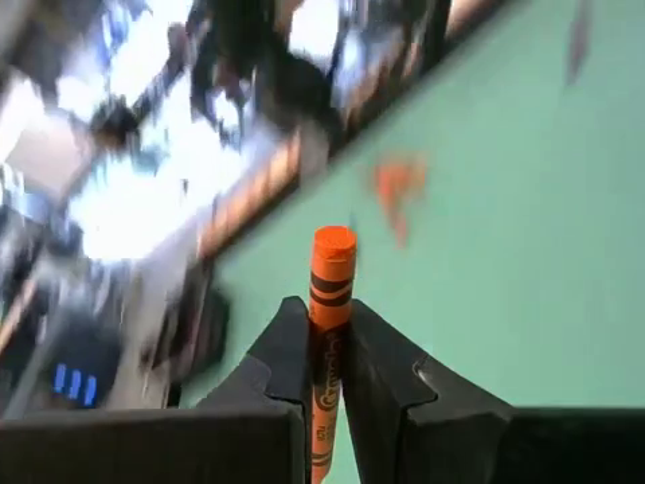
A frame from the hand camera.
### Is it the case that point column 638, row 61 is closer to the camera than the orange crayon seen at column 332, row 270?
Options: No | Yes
No

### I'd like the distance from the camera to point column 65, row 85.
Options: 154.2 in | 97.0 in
97.0 in

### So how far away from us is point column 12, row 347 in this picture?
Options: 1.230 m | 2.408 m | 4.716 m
2.408 m

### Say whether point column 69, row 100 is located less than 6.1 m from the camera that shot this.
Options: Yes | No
Yes

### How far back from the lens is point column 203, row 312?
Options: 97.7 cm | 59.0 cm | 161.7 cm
59.0 cm

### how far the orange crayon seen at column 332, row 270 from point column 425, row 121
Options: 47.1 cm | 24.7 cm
47.1 cm

